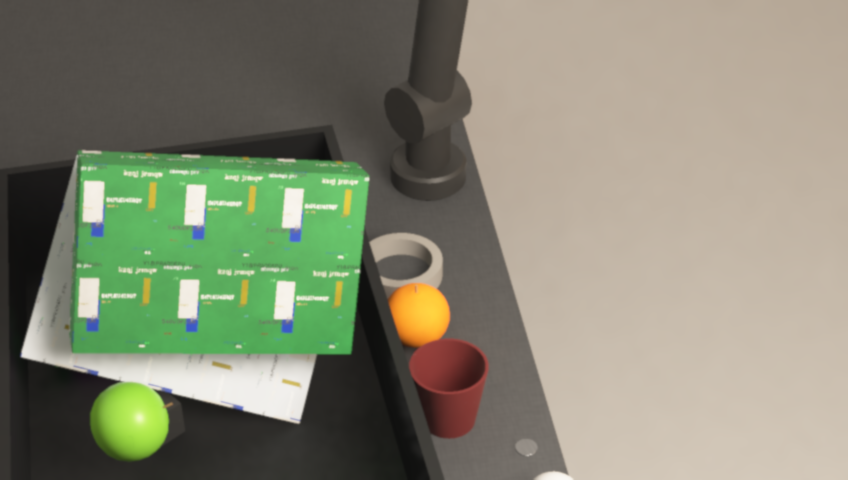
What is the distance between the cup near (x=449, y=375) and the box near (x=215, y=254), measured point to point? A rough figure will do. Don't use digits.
Thirty centimetres
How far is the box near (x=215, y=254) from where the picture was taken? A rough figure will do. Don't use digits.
One hundred forty-two centimetres
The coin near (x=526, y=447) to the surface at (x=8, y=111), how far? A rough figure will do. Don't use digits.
Ninety-three centimetres
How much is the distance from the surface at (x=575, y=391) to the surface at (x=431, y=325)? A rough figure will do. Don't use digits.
One hundred one centimetres
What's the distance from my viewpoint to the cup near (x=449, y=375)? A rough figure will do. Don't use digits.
One hundred fifty-five centimetres
